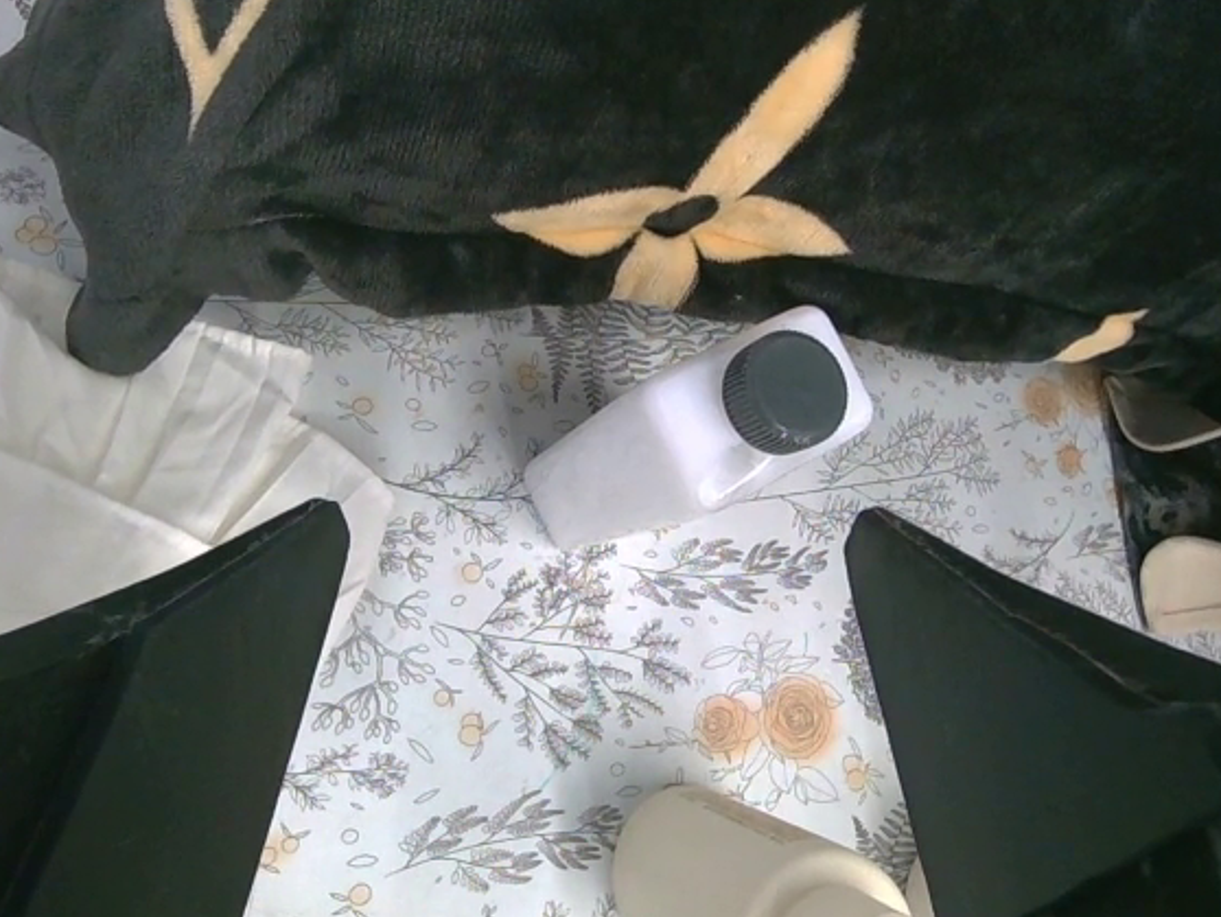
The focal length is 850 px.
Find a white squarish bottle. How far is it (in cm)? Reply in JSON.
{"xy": [769, 399], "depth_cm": 24.2}
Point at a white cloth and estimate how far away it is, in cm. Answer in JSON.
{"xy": [60, 482], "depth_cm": 29.0}
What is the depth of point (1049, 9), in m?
0.280
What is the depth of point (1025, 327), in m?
0.397
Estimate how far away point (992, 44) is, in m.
0.284
